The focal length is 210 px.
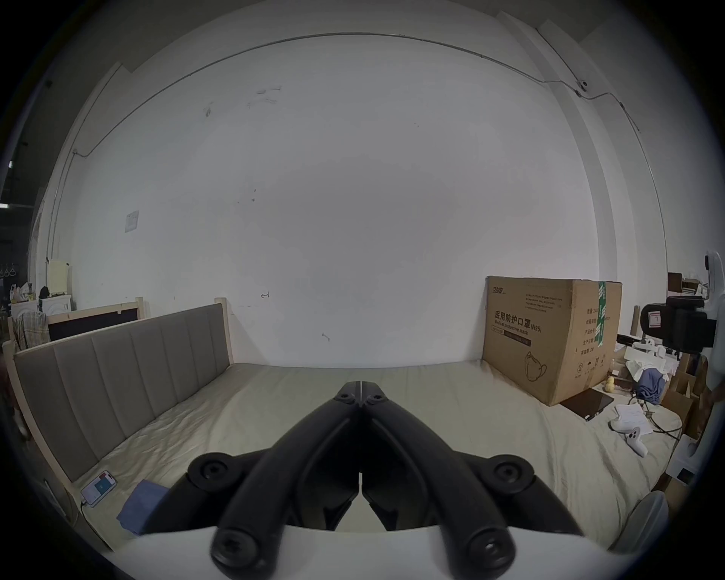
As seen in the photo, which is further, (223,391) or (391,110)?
(391,110)

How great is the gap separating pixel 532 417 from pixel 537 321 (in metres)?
0.392

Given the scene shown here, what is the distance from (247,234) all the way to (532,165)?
198.3 cm

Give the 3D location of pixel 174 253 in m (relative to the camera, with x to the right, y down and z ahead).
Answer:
(-1.242, -0.245, 1.046)

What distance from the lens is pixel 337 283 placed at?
110.8 cm

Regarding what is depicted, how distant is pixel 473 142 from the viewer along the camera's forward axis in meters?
1.060

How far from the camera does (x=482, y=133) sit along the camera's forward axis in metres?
1.055

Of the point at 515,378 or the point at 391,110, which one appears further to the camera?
the point at 391,110

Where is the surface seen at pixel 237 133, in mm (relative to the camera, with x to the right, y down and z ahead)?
(-829, -1042, 1010)

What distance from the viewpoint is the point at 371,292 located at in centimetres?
111.6

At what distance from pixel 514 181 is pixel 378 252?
3.533 feet

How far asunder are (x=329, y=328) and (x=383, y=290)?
0.350m

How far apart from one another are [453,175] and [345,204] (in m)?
0.664

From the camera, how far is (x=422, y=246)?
1.107m

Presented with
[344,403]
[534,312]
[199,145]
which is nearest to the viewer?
[344,403]

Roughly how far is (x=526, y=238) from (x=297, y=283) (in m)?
1.445

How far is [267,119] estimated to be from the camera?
3.327ft

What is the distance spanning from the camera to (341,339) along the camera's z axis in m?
1.127

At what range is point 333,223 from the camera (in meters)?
1.085

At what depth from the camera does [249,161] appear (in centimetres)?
103.5

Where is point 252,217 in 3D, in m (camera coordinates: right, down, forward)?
(-0.623, -0.414, 1.065)

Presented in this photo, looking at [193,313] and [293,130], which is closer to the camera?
[193,313]

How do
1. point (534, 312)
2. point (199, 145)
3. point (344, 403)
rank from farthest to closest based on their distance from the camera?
point (199, 145), point (534, 312), point (344, 403)
